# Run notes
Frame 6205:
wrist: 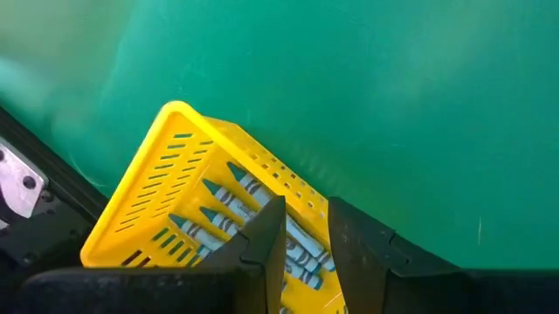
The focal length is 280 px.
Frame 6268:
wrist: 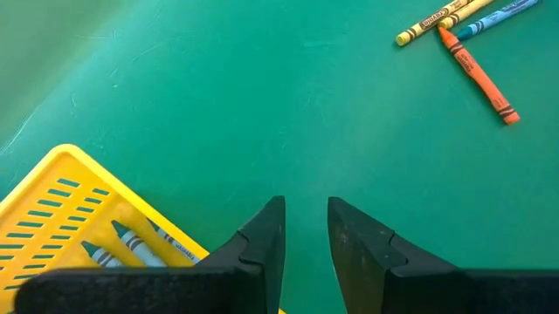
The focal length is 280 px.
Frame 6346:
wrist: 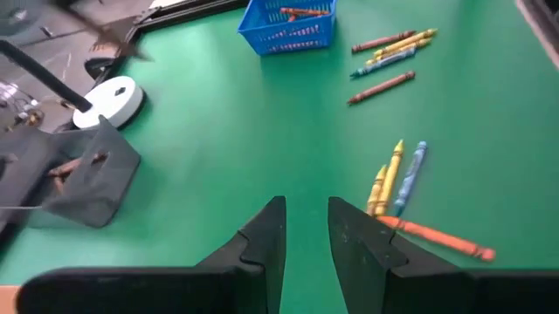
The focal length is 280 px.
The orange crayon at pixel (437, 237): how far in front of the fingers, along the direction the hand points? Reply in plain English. The orange crayon at pixel (437, 237): 11 centimetres.
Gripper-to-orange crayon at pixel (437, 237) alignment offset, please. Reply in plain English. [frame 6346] 12 centimetres right and 9 centimetres down should do it.
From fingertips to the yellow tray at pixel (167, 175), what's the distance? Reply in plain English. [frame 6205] Approximately 9 centimetres.
